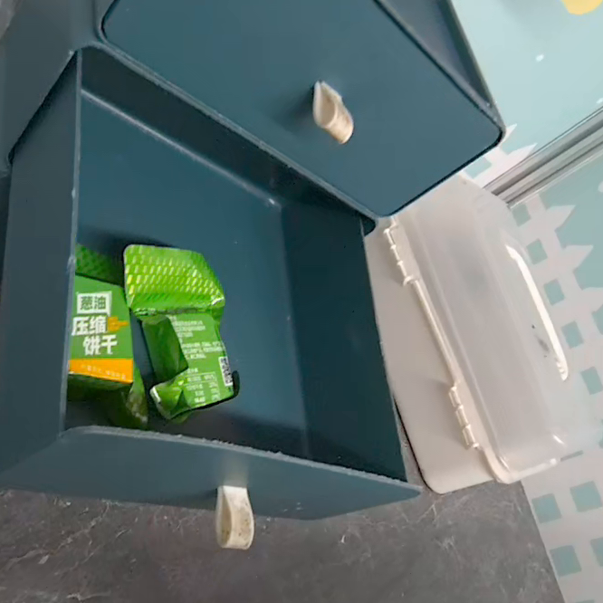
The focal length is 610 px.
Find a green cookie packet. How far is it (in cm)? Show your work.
Position in the image: (173, 290)
Opposite edges: (163, 247), (202, 408)
Apparent span = √((202 - 163)² + (408 - 247)²) = 166 px
True span ≈ 7.0 cm
Distance from the camera = focal length · true span / apparent span = 610 · 7.0 / 166 = 25.7 cm
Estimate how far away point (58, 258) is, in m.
0.20
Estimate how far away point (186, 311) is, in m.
0.30
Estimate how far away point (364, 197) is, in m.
0.32
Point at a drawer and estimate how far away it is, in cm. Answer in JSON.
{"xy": [240, 10], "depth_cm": 21.6}
